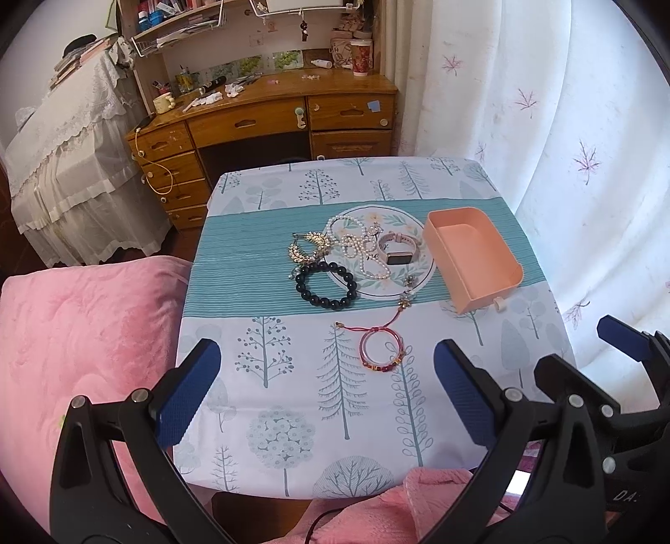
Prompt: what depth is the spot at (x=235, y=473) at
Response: around 23.7 centimetres

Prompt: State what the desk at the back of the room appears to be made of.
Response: Brown wood

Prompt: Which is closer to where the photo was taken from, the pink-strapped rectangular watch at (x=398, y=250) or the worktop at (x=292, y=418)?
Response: the worktop

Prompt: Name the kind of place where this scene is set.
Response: A home interior, likely a bedroom

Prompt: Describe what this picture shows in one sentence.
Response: Two black robotic grippers with blue pads reach toward a cloth-covered table holding jewelry, a watch and an open tray, with a desk, curtains and pink bedding or upholstery around it.

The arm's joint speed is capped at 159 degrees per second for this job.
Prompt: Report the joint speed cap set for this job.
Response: The joint speed cap is 159 degrees per second.

